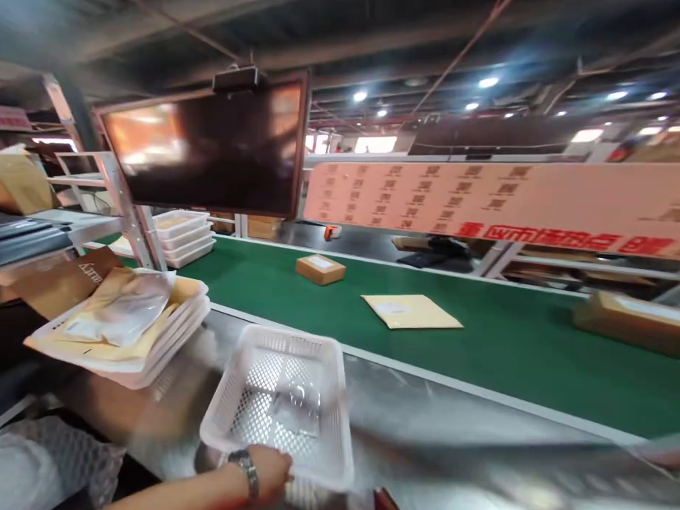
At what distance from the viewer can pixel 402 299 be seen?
1240 millimetres

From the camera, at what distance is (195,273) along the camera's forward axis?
3.894ft

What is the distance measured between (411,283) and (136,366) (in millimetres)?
1518

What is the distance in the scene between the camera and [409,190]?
0.51 m

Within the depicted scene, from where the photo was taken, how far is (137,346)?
41.0 centimetres

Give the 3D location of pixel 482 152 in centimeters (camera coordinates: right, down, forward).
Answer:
(55.8, -59.0, 136.5)

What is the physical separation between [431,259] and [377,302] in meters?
0.82

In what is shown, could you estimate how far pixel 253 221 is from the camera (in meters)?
1.76

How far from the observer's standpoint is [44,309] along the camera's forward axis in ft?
1.28

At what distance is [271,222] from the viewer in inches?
68.43

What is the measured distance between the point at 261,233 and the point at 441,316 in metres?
1.22

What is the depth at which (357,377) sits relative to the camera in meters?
0.85

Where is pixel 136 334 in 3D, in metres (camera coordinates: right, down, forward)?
(-0.490, 0.275, 0.441)

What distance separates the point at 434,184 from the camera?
1.630 ft

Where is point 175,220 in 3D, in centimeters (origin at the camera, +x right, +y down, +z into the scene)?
(-107.6, -33.2, 132.2)

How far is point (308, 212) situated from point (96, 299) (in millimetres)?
724

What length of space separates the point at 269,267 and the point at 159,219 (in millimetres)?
869
